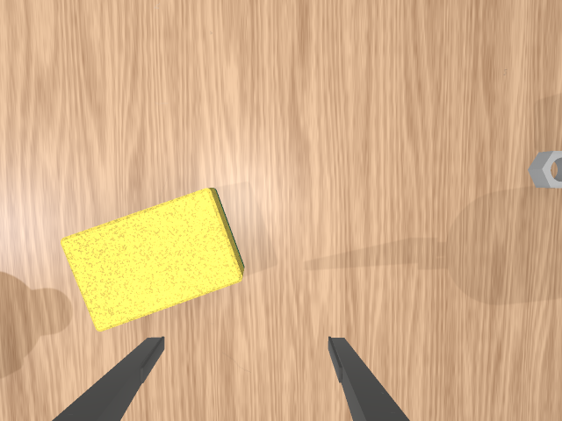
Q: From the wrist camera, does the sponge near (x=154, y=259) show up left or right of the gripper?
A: left
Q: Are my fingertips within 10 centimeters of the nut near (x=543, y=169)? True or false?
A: false
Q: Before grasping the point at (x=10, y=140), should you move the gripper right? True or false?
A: false
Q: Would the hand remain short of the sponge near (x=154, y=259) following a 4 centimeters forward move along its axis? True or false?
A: true
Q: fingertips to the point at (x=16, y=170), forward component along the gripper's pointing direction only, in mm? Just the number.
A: 94
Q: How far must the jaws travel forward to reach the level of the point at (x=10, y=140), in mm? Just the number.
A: 94
